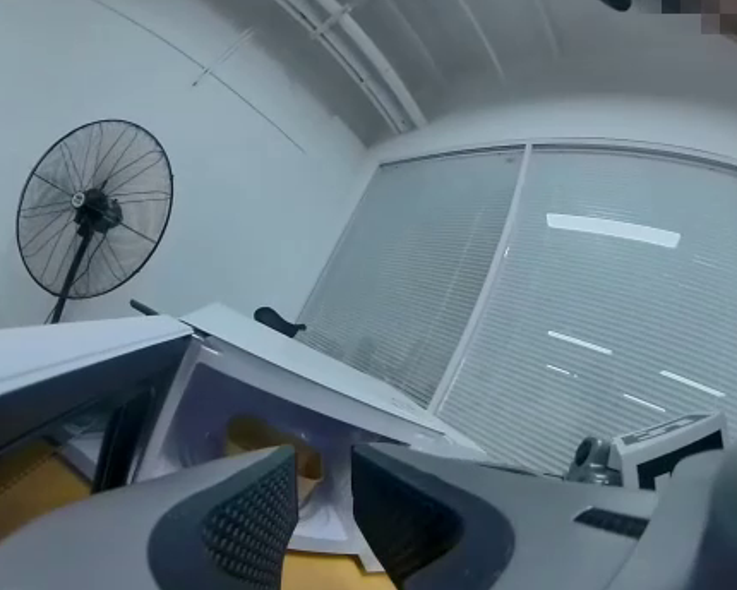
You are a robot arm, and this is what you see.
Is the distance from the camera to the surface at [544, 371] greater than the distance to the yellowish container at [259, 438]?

Yes.

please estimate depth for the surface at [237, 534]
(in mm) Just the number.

53

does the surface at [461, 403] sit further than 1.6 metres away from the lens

No.

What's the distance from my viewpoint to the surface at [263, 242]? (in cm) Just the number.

157.4

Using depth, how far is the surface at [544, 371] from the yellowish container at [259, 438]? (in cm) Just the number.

89.1

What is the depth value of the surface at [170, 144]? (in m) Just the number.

1.123

